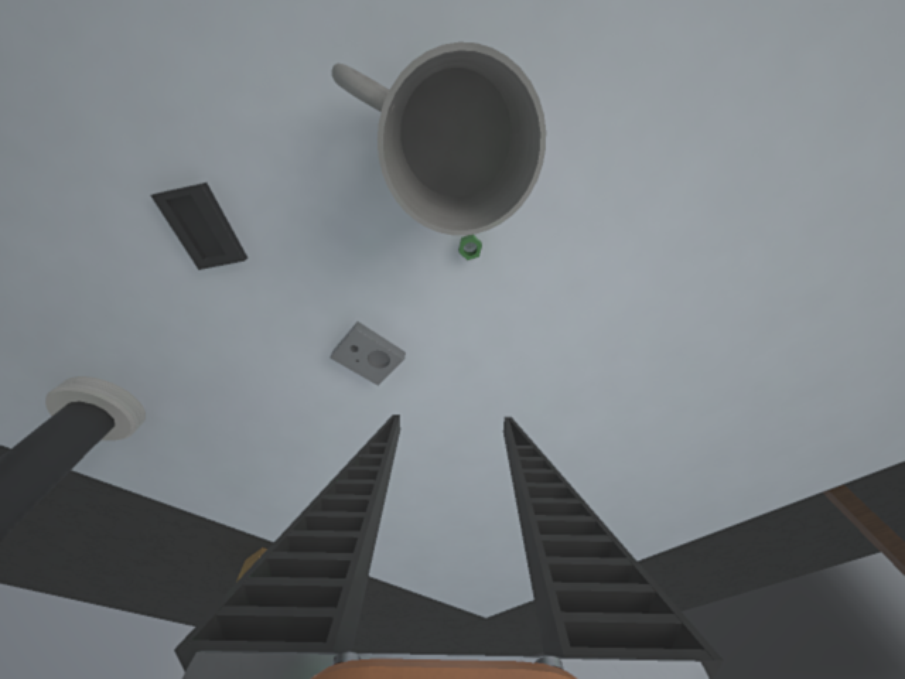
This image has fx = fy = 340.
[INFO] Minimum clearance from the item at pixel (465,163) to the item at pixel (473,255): 31 millimeters
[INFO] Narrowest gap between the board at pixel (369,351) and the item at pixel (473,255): 126 millimeters
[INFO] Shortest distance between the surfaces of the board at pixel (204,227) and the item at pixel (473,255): 194 millimeters
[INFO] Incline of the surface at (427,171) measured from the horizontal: 0°
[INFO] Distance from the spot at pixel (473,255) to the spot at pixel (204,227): 235 millimeters
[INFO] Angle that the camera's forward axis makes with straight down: 35°
